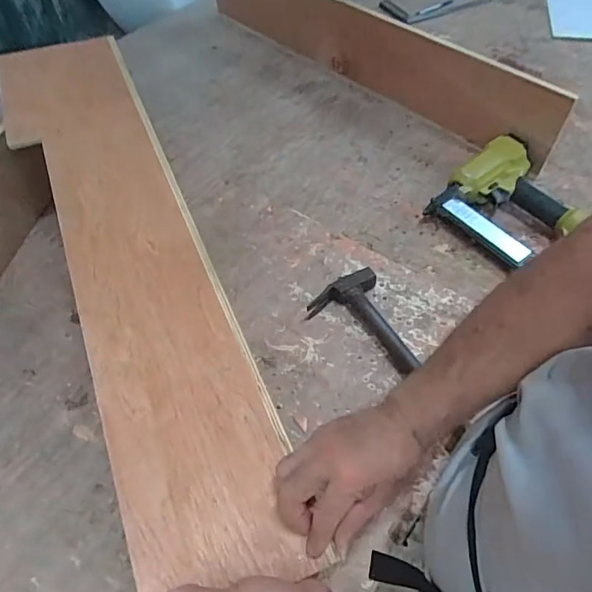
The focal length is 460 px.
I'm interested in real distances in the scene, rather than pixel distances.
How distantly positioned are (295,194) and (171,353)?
472 mm

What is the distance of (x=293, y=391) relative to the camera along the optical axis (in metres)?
0.646

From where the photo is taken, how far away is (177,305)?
54.0 cm

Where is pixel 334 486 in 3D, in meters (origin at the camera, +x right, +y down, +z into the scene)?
(0.030, 0.151, 0.363)

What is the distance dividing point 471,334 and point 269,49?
103.3 centimetres

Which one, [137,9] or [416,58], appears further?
[137,9]

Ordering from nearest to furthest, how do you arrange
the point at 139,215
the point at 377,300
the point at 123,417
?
the point at 123,417, the point at 139,215, the point at 377,300

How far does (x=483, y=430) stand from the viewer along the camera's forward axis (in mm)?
367

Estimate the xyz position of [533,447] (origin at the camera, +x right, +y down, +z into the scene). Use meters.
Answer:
(0.145, 0.093, 0.282)

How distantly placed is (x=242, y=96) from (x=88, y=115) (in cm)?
37.2

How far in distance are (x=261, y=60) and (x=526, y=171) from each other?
67.1 cm

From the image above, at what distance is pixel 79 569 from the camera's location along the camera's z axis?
519 millimetres

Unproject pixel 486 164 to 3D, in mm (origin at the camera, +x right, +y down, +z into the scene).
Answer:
(334, -230, 825)

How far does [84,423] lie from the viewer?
24.59 inches

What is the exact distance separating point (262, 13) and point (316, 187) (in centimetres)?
49.6

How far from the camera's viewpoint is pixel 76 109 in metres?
0.783

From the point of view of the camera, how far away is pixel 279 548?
0.395m

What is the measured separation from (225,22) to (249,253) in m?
0.778

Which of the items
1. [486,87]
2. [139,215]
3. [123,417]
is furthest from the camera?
[486,87]

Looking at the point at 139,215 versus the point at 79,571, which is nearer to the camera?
the point at 79,571

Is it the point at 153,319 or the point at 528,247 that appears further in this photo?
the point at 528,247

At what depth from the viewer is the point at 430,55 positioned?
2.786ft

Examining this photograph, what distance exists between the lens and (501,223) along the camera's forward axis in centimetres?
81.3
